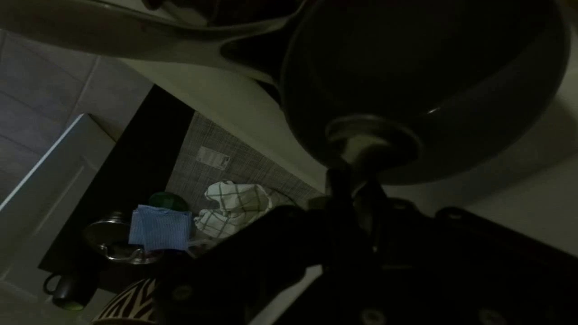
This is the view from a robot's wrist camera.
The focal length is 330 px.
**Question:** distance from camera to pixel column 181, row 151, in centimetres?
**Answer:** 66.5 centimetres

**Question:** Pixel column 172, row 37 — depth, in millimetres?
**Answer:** 178 millimetres

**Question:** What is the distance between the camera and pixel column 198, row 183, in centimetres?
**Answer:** 72.9 centimetres

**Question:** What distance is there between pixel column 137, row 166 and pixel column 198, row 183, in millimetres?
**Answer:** 131 millimetres

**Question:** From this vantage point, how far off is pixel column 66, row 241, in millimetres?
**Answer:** 927 millimetres

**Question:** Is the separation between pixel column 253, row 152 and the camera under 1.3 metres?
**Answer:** yes

